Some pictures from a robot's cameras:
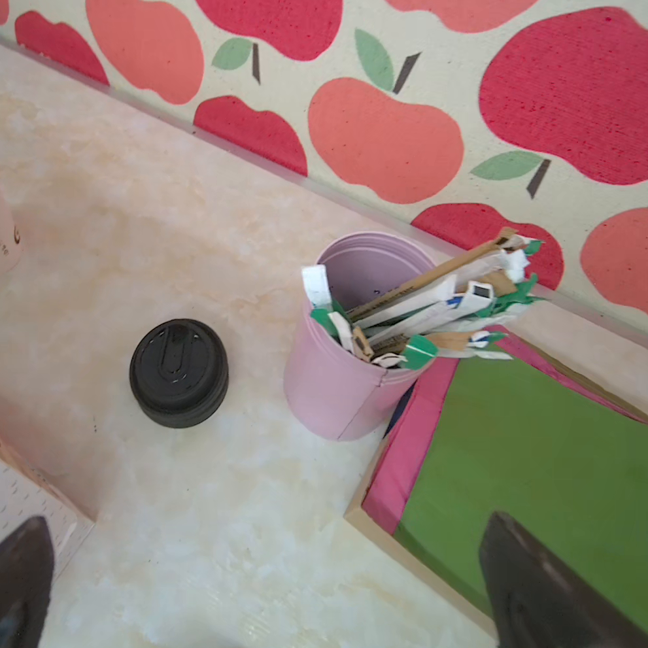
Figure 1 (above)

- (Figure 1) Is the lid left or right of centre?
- left
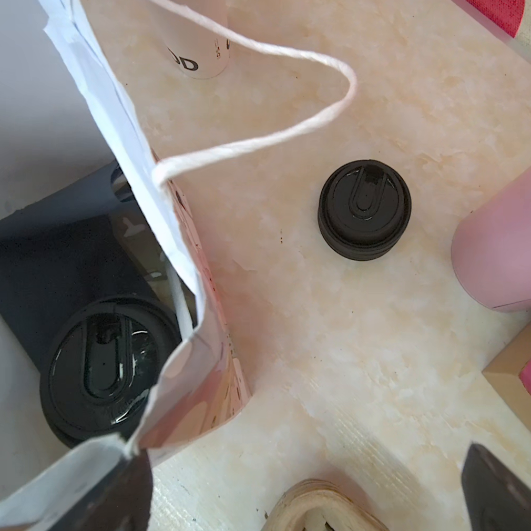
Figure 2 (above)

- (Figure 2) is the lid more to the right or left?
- right
